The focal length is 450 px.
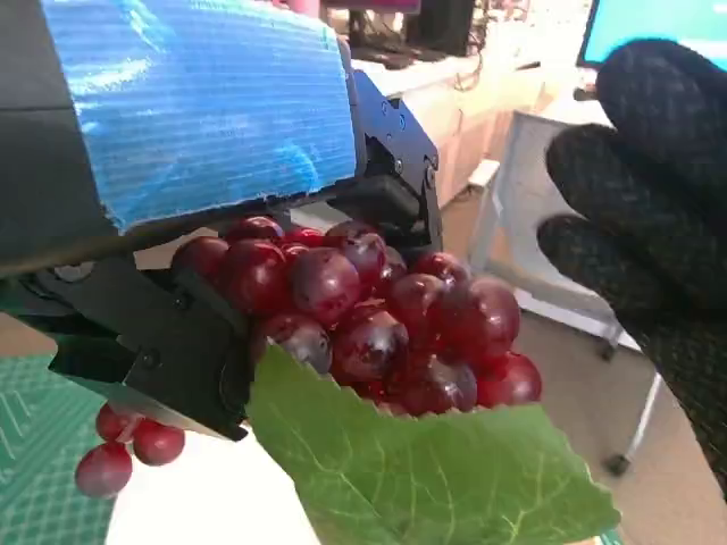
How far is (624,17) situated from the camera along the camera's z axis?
3.042 feet

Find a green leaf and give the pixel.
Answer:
[420,470]

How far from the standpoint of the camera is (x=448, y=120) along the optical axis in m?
2.027

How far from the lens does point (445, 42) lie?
2002 mm

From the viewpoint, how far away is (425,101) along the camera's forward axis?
175.7 cm

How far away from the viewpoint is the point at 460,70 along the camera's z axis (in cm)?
193.9

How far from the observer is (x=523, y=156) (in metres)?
0.958

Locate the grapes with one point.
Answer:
(365, 316)

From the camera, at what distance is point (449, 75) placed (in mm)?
1855
